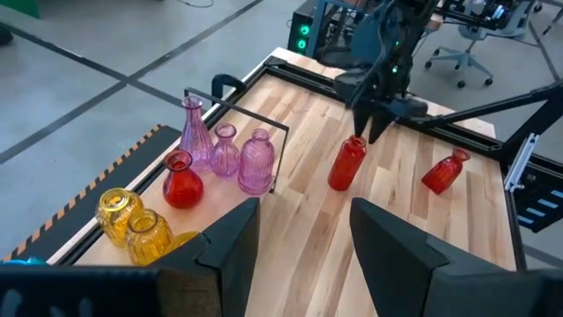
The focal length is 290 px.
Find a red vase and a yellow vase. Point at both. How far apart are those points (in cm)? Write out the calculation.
Red vase: pixel (438, 179), depth ~ 65.5 cm
Yellow vase: pixel (149, 233), depth ~ 35.8 cm
Gap across the image ~ 52.9 cm
Depth gap = 65.5 - 35.8 = 29.7 cm
Distance = sqrt(gap across the image**2 + depth gap**2) = sqrt(52.9**2 + 29.7**2) = 60.7 cm
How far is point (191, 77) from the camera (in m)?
2.262
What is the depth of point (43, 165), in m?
1.531
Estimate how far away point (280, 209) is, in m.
0.579
